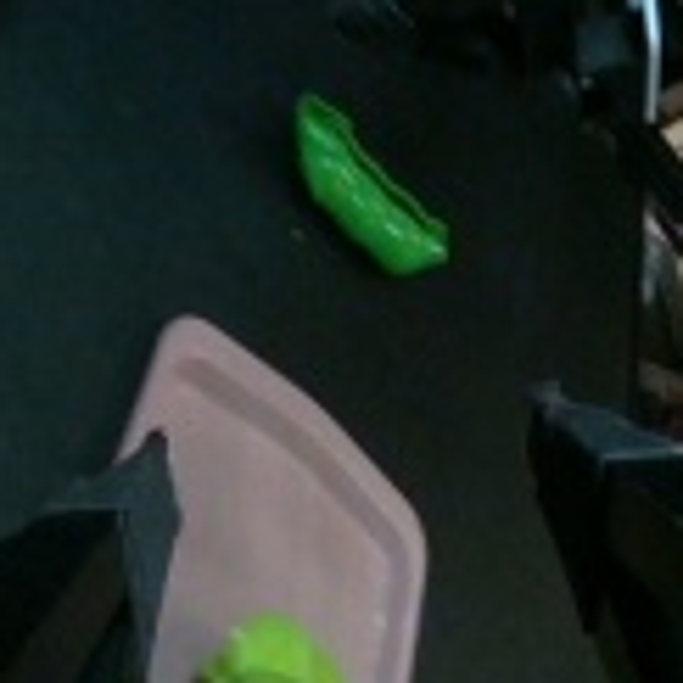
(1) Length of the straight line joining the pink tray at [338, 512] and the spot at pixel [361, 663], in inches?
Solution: 2.0 inches
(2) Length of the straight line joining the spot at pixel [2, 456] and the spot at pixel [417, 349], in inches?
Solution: 8.6 inches
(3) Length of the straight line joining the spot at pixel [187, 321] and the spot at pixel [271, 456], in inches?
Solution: 2.3 inches
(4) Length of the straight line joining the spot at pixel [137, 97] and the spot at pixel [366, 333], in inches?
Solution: 5.4 inches
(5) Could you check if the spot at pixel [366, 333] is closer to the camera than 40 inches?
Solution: Yes
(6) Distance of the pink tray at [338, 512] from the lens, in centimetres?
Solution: 39.3 centimetres
